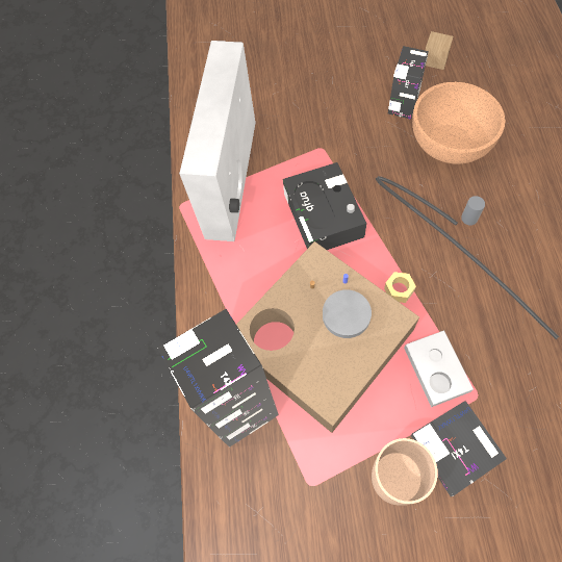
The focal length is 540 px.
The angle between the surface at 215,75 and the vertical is 90°.
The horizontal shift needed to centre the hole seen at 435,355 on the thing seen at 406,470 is 5.6 inches.
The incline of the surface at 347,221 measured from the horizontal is 0°.
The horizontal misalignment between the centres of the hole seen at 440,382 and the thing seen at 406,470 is 4.5 inches.
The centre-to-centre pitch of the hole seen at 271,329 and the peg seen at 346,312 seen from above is 3.4 inches.
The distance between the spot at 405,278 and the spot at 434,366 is 4.5 inches.
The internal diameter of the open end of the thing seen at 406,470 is 2.2 inches.
